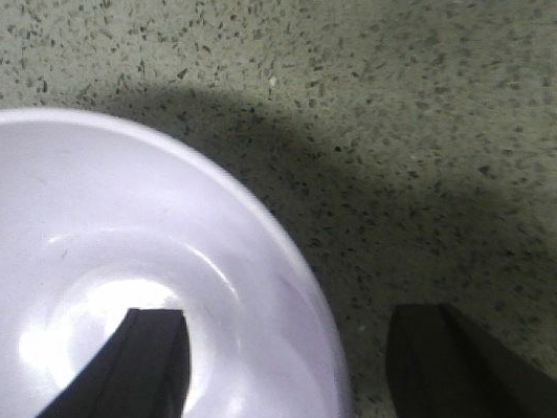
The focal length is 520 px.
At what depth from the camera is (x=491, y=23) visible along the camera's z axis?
15.9 centimetres

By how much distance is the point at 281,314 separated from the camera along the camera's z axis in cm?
13.9

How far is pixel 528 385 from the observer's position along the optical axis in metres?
0.08

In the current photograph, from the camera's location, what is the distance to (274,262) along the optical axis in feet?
0.39

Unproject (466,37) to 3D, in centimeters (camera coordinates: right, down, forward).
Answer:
(5.8, -5.3, 16.0)

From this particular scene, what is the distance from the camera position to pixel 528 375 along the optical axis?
0.08m

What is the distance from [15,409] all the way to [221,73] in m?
0.12

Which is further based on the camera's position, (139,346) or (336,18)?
(336,18)

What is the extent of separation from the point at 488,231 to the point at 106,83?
129mm

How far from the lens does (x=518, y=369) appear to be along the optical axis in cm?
8.5

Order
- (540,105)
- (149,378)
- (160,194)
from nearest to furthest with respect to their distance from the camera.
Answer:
(149,378) → (160,194) → (540,105)

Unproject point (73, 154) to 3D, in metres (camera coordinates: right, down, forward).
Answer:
(-0.048, -0.013, 0.124)

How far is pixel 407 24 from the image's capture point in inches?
6.33

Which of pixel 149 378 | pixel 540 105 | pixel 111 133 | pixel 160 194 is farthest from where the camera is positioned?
pixel 540 105

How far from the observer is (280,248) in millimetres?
107

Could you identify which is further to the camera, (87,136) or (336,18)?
(336,18)

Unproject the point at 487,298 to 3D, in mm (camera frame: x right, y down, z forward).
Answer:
(65, 28, 161)

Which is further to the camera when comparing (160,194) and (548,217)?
(548,217)

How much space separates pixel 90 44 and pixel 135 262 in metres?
0.07

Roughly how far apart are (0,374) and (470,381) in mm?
135

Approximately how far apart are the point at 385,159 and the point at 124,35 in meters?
0.09

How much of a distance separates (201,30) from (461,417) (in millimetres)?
134

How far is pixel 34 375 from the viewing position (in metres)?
0.16
